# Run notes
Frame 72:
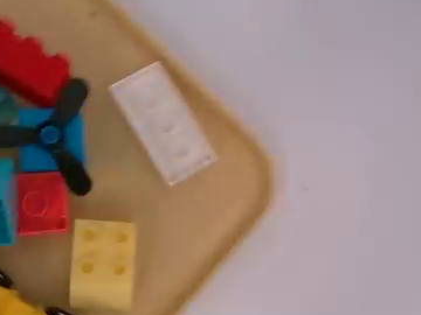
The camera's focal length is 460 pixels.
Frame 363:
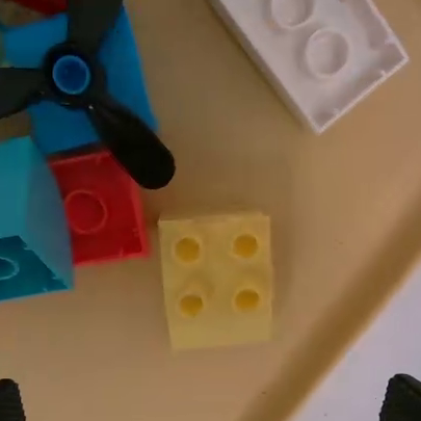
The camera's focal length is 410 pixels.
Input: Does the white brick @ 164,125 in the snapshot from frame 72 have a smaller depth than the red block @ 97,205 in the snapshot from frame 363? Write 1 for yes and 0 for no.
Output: 0
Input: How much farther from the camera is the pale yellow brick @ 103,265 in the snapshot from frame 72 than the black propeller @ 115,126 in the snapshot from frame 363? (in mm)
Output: 131 millimeters
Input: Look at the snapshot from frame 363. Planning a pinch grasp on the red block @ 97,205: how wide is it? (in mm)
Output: 23 millimeters
